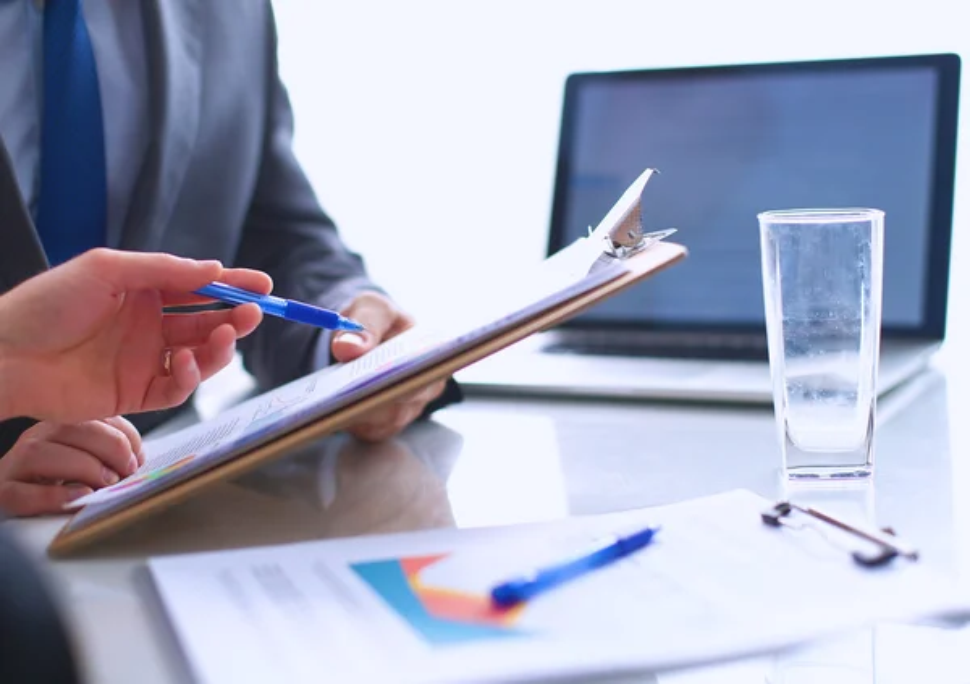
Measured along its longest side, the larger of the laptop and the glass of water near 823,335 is the laptop.
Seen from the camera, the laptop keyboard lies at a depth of 124.1 centimetres.
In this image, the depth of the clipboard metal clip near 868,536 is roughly 71.1 centimetres.
